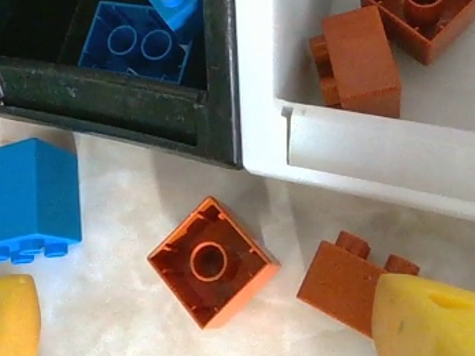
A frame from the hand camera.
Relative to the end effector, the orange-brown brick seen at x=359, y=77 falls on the right.
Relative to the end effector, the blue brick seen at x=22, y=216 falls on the left.
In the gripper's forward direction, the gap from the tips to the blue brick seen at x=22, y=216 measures 4 inches.
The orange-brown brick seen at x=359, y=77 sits 7 inches from the camera.
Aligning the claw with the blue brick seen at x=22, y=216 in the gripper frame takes 3 inches to the left and 2 inches down.
